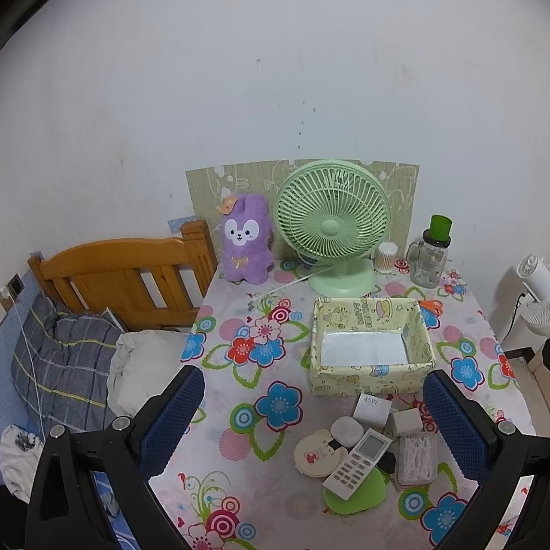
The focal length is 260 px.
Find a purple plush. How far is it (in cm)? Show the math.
Position in the image: (245, 229)
Edges: (243, 196), (248, 282)
Apparent span = √((248 − 243)² + (282 − 196)²) = 86 px
True span ≈ 21.8 cm
Distance from the camera = focal length × true span / apparent span = 260 × 21.8 / 86 = 65.9 cm
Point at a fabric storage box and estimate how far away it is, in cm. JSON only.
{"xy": [369, 345], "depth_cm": 50.6}
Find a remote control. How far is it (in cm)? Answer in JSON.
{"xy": [345, 479], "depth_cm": 30.1}
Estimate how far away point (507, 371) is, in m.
0.436
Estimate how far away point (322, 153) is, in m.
0.563
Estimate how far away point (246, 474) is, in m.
0.329
